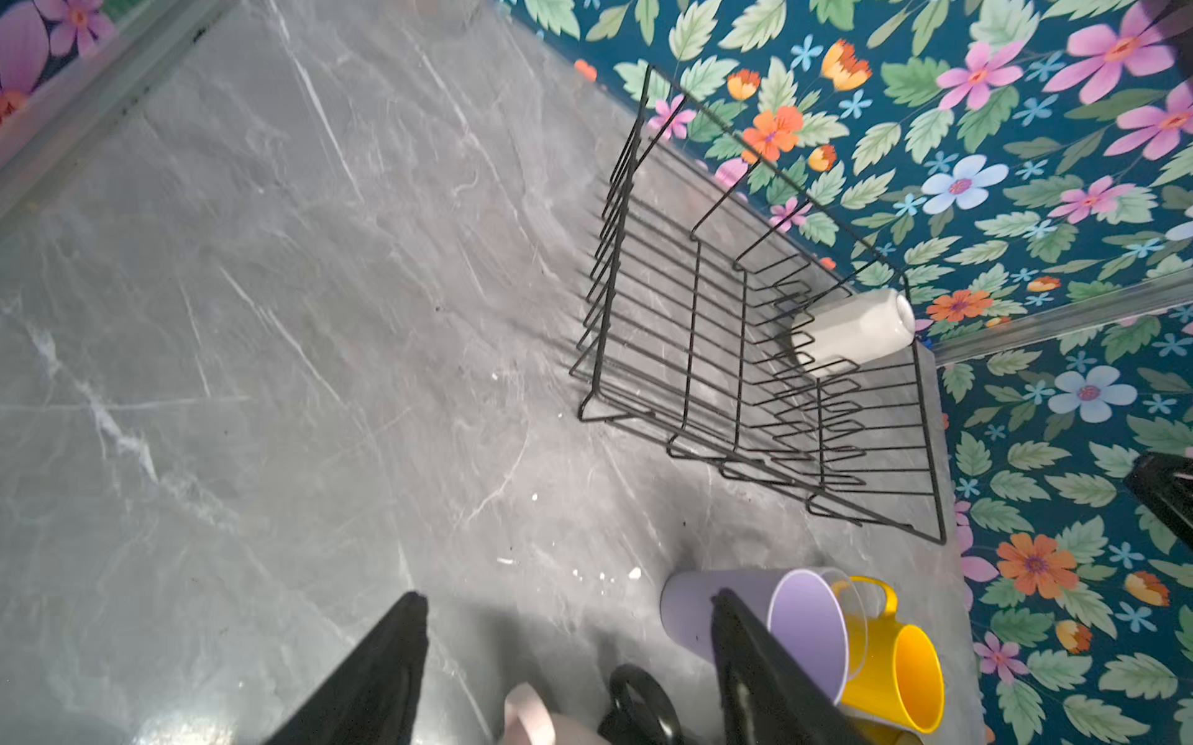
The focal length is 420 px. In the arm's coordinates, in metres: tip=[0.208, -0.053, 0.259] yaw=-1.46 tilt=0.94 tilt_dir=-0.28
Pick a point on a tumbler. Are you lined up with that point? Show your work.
Tumbler: pixel (684, 606)
Where the gripper would land if lowered straight down: (406, 574)
Offset right in the picture ~ 0.226 m
Offset up in the picture ~ -0.027 m
Picture right, in the arm's axes = (cos(yaw), sin(yaw)) = (cos(-1.46), sin(-1.46)) = (0.111, -0.994)
Picture up, in the arm's axes = (-sin(yaw), cos(yaw)) = (0.994, 0.111)
Move = offset right * picture right + offset up * picture up = 0.226 * (0.111, -0.994) + (-0.027) * (0.994, 0.111) = (-0.002, -0.228) m
New position = tip + move = (0.208, -0.053) + (-0.002, -0.228) = (0.206, -0.281) m
Distance to move = sqrt((-0.002)**2 + (-0.228)**2) = 0.228 m
Lined up (within 0.02 m)? 0.228 >= 0.02, so no
